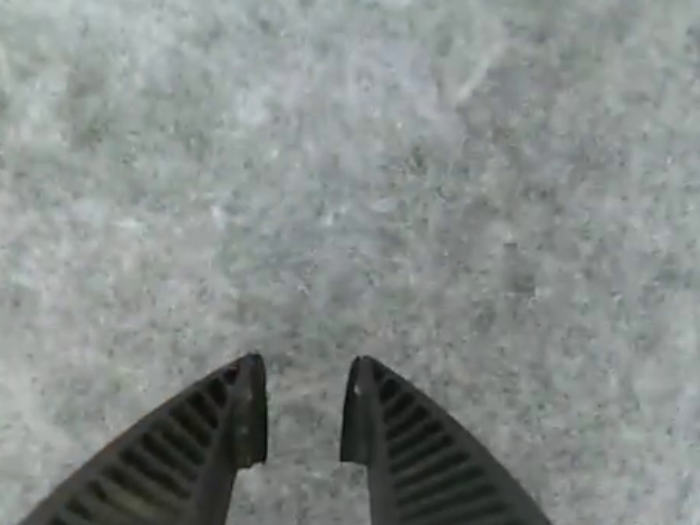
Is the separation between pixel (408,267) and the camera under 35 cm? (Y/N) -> Y
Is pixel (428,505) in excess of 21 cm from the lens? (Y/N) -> N
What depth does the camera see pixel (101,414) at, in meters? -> Approximately 0.134 m.
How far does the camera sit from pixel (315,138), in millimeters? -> 143 mm.
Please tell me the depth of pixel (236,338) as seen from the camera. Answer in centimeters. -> Somewhere near 13.9 cm.
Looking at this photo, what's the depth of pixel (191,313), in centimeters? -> Close to 13.8 cm.
